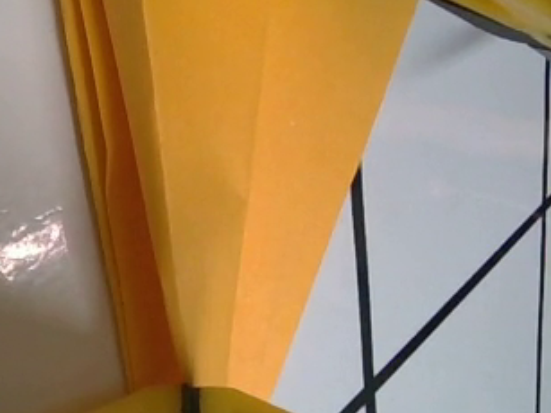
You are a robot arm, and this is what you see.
lens-to-pixel (437, 29) distance: 14.9 centimetres.
lens-to-pixel (52, 302) distance: 8.2 centimetres.
lens-to-pixel (270, 237) distance: 11.2 centimetres.
lens-to-pixel (113, 237) distance: 8.6 centimetres.
lens-to-pixel (67, 130) distance: 7.9 centimetres.
lens-to-pixel (253, 412) distance: 8.4 centimetres.
